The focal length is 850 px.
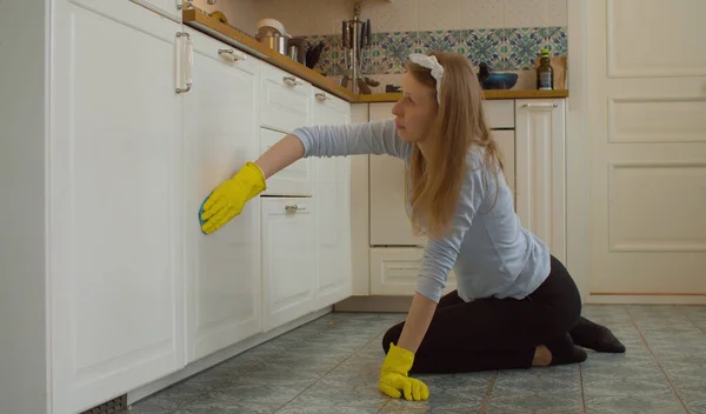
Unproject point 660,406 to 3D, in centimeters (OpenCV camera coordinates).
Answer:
(69, 45, 191)

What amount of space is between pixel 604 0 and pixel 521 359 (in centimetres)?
241

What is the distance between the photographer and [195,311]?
2.08 meters

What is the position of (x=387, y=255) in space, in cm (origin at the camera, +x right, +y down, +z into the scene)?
(15, 21, 372)

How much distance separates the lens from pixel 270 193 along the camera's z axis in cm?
263

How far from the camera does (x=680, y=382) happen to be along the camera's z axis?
2.15 m

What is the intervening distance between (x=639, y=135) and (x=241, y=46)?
2452 mm

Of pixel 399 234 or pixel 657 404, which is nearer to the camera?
pixel 657 404

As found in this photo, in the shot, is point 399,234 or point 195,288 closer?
point 195,288

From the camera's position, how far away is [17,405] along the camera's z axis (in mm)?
1485

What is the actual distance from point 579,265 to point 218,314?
236 centimetres

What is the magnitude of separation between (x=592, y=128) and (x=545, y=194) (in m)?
0.66

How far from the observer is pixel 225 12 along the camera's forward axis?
372 cm

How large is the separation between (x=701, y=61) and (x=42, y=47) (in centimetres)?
348

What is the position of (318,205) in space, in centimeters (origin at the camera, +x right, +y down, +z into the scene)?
(-13, -1, 321)

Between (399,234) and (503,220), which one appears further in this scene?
(399,234)

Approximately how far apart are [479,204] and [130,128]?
2.83ft

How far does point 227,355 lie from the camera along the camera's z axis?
2.56m

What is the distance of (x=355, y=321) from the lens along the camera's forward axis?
137 inches

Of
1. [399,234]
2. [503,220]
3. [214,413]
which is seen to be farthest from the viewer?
[399,234]

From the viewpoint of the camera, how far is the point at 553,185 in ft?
12.1

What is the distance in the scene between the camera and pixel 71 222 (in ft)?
4.98

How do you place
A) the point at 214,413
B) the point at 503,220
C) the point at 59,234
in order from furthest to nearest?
the point at 503,220 > the point at 214,413 > the point at 59,234
